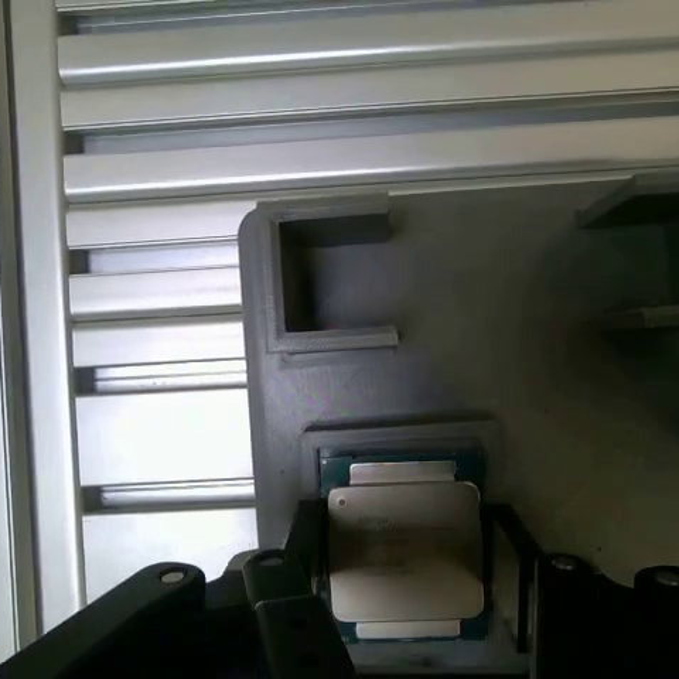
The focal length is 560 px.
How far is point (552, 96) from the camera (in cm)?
17.9
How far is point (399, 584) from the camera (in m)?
0.146
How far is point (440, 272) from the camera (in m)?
0.173
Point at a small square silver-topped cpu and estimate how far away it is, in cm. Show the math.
Position in the image: (406, 541)
Edge pixels: (403, 483), (407, 621)
Span in the image = √((407 - 403)² + (621 - 483)²) = 138 px
Physical span ≈ 3.6 cm
Distance from the camera = focal length × physical span / span in the image = 560 × 3.6 / 138 = 14.6 cm
